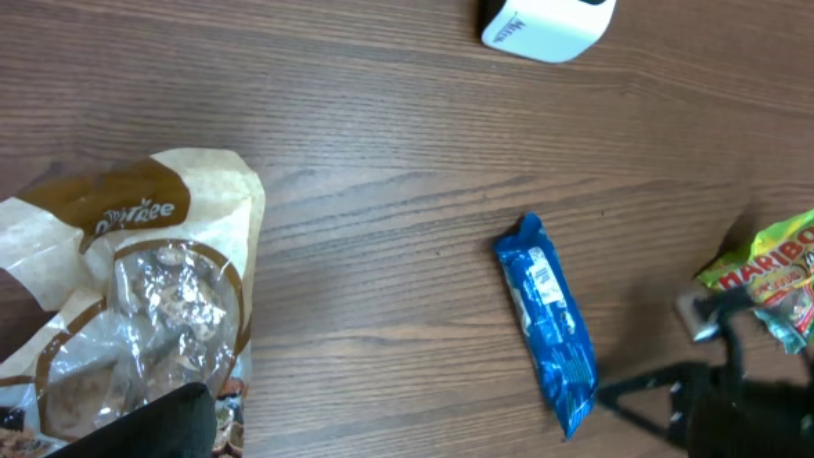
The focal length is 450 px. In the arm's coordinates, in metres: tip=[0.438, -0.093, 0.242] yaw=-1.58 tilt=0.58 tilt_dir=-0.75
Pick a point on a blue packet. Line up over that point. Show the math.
Blue packet: pixel (555, 331)
Where the gripper would land: (302, 283)
Error right in the image ≈ 0.197 m
Error up in the image ≈ -0.043 m
Image right, in the arm's axes = (cos(yaw), sin(yaw)) = (cos(-1.58), sin(-1.58)) = (-0.009, -1.000)
Image up, in the arm's axes = (-sin(yaw), cos(yaw)) = (1.000, -0.009)
Move = error right × image right + error up × image up = 0.197 × (-0.009, -1.000) + (-0.043) × (1.000, -0.009) = (-0.045, -0.197) m
Target = tip + move = (0.438, -0.093) + (-0.045, -0.197) = (0.393, -0.290) m
Length of the move = √((-0.045)² + (-0.197)²) = 0.202 m
Already lined up (within 0.02 m)? 0.202 ≥ 0.02, so no
